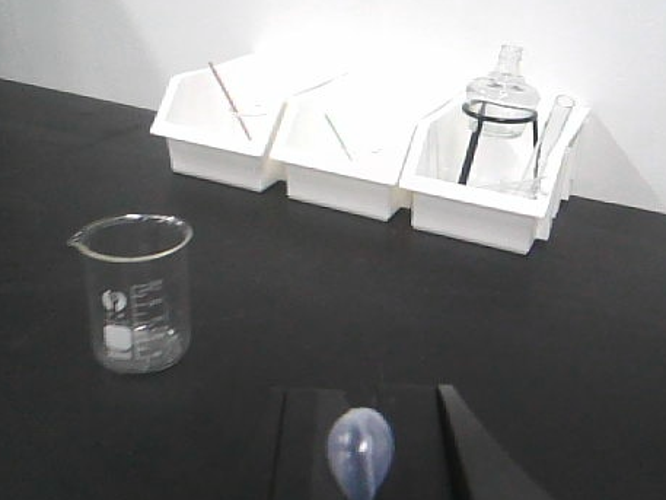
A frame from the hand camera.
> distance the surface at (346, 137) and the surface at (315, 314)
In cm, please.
29.7
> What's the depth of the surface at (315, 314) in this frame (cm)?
61.8
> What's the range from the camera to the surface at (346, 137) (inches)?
33.3
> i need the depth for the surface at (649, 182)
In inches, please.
33.9
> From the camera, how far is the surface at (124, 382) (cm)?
52.2
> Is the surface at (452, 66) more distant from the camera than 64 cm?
yep
